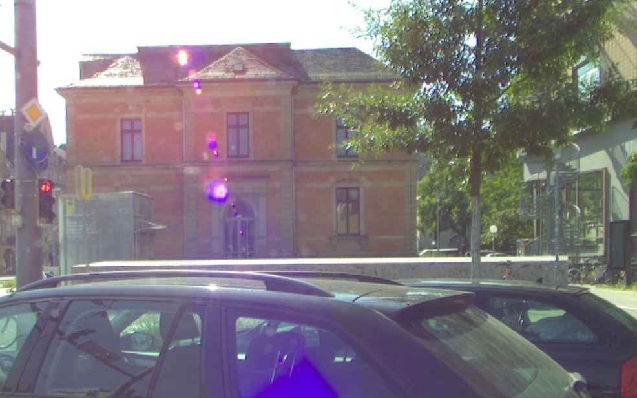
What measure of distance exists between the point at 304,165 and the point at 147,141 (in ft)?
29.7

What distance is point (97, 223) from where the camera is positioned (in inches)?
1049

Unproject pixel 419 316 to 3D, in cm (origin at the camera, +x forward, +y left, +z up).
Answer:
(217, -34, -38)

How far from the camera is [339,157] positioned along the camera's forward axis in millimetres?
36877

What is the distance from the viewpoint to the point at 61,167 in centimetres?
3526

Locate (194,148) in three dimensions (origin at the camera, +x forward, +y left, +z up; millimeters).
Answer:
(35447, 6962, 2690)

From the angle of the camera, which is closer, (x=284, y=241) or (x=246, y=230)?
(x=284, y=241)

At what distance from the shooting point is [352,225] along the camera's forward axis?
41679 millimetres

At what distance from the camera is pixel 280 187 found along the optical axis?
35564 mm

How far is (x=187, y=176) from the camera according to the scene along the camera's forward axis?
116 feet

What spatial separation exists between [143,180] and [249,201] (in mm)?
6261

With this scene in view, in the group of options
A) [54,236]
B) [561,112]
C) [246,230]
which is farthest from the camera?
[246,230]

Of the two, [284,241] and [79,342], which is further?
[284,241]

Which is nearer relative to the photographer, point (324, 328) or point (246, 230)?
point (324, 328)

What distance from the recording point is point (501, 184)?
8408 mm

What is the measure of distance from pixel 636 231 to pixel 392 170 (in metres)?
12.3

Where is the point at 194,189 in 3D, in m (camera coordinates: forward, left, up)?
(35.20, 6.94, 0.53)

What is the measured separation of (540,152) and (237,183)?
28737 mm

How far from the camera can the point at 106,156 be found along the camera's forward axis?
3587 cm

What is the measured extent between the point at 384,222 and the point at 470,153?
1142 inches

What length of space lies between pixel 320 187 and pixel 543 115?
96.8 feet

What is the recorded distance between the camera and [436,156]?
7987 millimetres

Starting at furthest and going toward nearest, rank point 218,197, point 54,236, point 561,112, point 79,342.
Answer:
point 218,197, point 54,236, point 561,112, point 79,342
